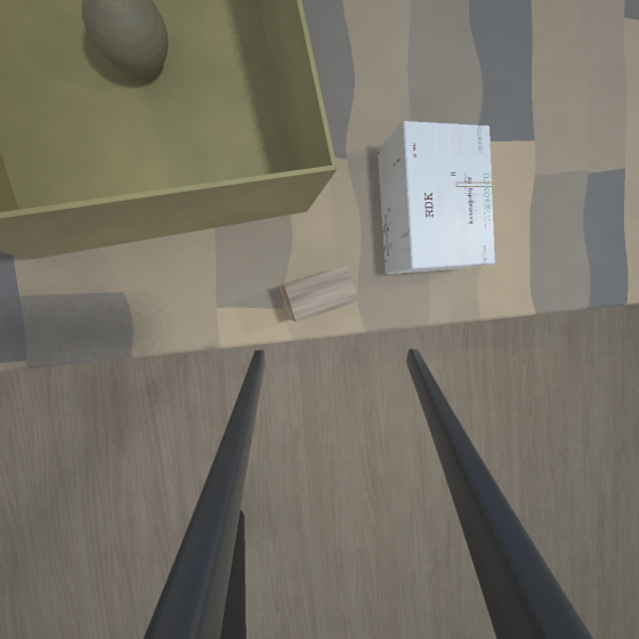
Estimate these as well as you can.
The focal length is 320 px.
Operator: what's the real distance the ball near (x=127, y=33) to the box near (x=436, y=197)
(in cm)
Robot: around 18.8 centimetres
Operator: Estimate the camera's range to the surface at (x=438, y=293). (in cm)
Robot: around 25.1 centimetres
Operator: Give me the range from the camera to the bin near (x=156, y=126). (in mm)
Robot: around 195 millimetres
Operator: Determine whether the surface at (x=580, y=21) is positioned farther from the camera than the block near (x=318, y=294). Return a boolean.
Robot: true
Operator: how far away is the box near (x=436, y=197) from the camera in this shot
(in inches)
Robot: around 8.0 inches
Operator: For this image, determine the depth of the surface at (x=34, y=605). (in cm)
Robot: around 77.2 centimetres
